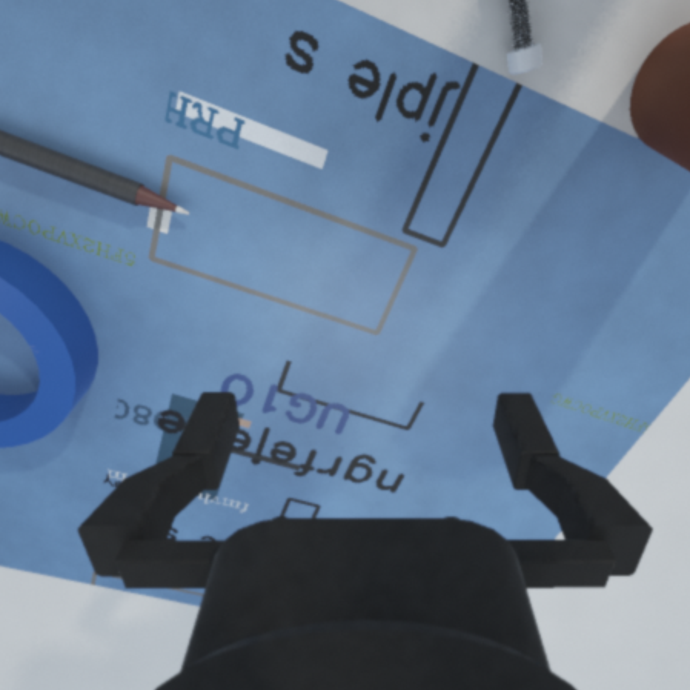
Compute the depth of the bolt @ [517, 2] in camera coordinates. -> The camera is 6.9 inches from the bolt @ [517, 2].
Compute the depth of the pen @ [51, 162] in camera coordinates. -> The camera is 8.2 inches from the pen @ [51, 162].
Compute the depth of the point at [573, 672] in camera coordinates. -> The camera is 16.3 inches from the point at [573, 672].
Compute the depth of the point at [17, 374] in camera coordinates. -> The camera is 10.7 inches from the point at [17, 374].
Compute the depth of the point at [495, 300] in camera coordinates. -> The camera is 9.6 inches from the point at [495, 300].
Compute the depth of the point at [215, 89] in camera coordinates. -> The camera is 7.9 inches from the point at [215, 89].
